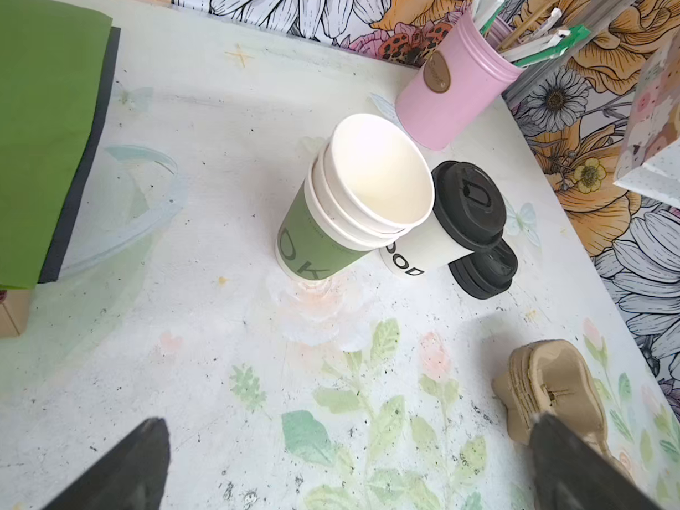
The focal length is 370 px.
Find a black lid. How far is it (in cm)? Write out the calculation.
Location: (470, 206)
Edge pixels: (468, 163), (470, 249)
Apparent size = √((470 − 468)² + (249 − 163)²) = 86 px
Real size ≈ 8.0 cm
Depth = focal length × real size ÷ apparent size = 370 × 8.0 ÷ 86 = 34.4 cm
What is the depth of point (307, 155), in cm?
43.2
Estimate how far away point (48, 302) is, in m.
0.250
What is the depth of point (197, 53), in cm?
41.3
